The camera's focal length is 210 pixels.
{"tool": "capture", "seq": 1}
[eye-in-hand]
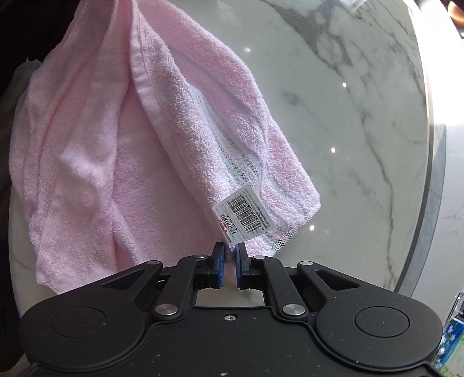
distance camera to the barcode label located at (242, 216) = 14.2 centimeters
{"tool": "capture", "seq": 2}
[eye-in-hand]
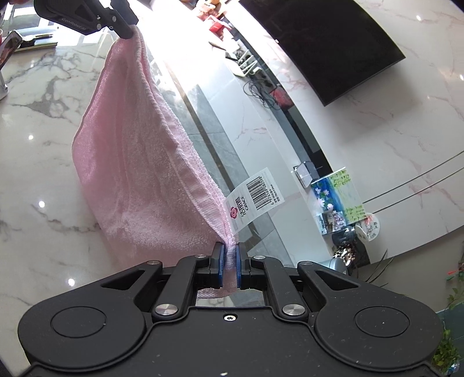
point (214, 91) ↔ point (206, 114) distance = 20.8 centimeters
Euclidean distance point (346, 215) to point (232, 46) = 166.1 centimeters
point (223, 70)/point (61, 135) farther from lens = point (223, 70)
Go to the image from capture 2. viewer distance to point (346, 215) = 140.1 centimeters
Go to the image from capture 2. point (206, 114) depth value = 154.0 centimeters
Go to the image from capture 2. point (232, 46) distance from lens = 156.4 centimeters
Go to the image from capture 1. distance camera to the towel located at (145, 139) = 16.2 centimeters
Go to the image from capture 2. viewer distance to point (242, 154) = 155.7 centimeters
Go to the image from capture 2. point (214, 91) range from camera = 154.5 centimeters
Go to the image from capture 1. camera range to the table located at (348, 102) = 22.8 centimeters
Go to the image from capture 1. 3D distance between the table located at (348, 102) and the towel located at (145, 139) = 23.9 centimeters
